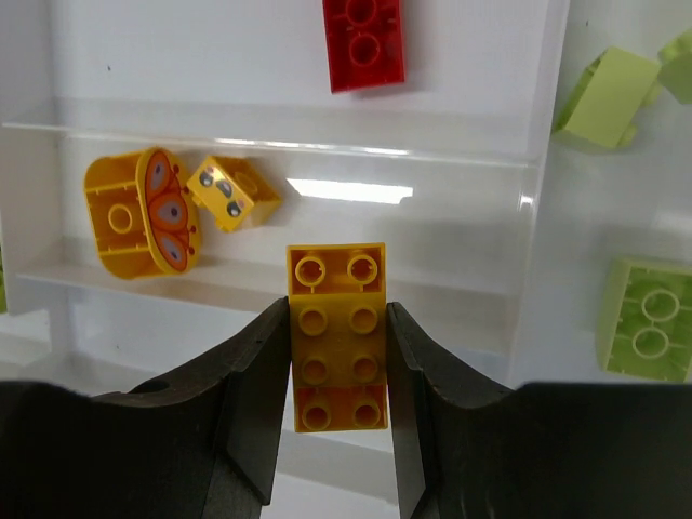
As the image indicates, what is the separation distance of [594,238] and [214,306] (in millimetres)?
186

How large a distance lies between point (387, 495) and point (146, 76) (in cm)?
25.2

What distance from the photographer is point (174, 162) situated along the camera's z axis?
8.36 inches

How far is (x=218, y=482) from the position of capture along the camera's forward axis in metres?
0.070

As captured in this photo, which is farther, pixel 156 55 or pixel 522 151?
pixel 156 55

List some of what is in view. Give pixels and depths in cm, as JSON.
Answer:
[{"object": "long yellow-orange brick", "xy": [337, 336], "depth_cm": 13.4}, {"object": "red brick", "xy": [364, 41], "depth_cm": 17.5}, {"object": "small yellow brick", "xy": [233, 194], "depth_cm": 18.9}]

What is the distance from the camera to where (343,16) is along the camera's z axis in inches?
6.90

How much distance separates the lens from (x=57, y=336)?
0.262 m

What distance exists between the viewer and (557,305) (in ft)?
0.646

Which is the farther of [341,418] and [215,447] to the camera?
[341,418]

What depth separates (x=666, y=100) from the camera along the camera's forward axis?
172 mm

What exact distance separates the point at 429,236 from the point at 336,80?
0.082 metres

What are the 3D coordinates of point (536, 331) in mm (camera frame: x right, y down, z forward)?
(86, 36, 201)

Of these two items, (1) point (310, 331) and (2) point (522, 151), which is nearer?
(1) point (310, 331)

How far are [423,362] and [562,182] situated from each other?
0.446 ft

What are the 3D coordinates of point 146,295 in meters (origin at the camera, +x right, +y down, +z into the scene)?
(-0.112, 0.021, 0.227)

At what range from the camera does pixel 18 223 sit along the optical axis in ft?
0.754

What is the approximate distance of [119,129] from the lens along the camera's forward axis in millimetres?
233
